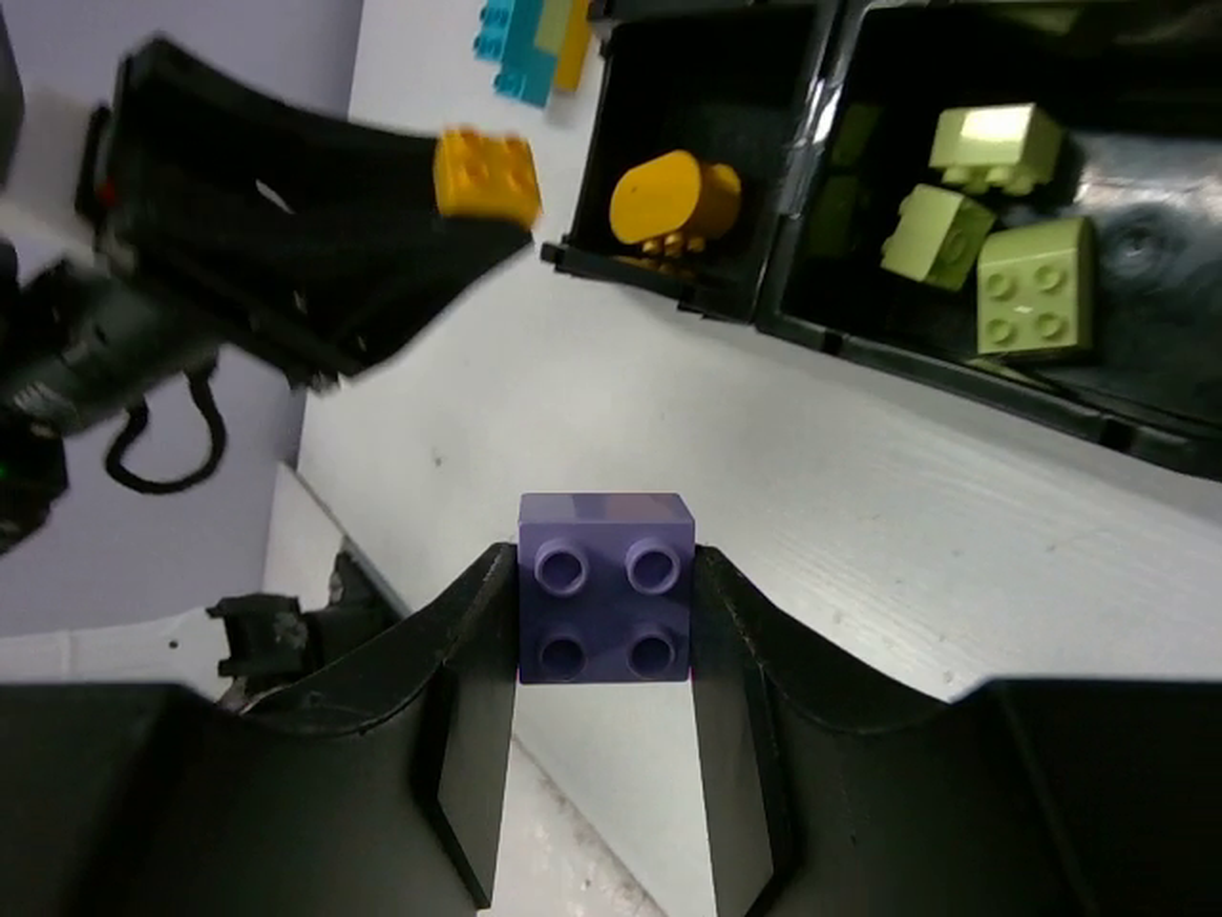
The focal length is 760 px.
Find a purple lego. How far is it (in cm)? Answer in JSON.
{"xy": [604, 558], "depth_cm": 13.2}
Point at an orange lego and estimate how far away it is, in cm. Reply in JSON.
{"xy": [482, 172], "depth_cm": 25.0}
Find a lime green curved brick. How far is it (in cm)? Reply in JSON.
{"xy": [944, 228], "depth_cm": 26.7}
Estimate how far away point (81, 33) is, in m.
0.62
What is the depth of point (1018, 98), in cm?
27.2
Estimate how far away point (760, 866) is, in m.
0.07
